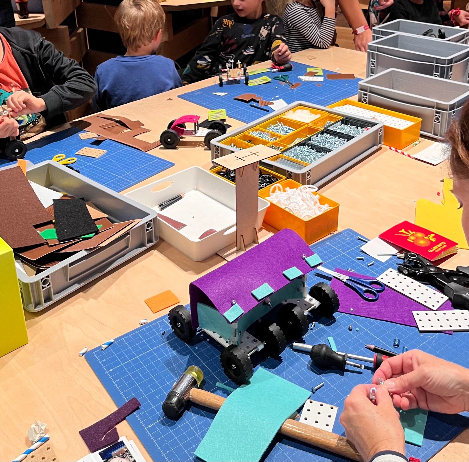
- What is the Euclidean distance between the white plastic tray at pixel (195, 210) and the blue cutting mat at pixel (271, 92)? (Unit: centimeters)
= 63
